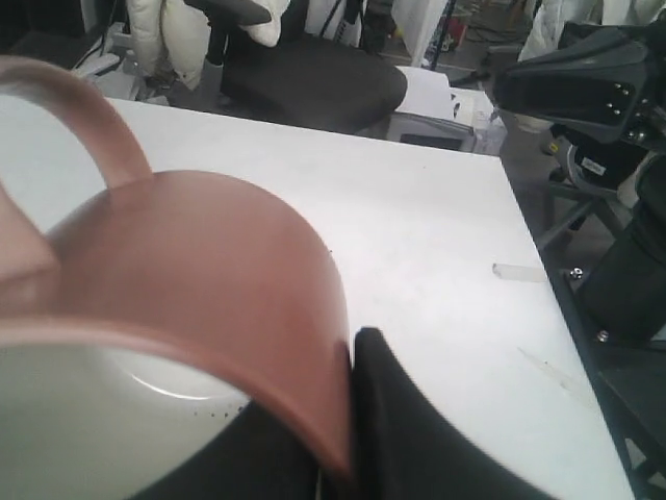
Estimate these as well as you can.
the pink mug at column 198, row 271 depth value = 3.6 inches
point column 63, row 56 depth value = 70.9 inches
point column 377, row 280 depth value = 18.0 inches
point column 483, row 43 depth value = 114.0 inches
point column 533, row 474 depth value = 13.6 inches
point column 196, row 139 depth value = 22.6 inches
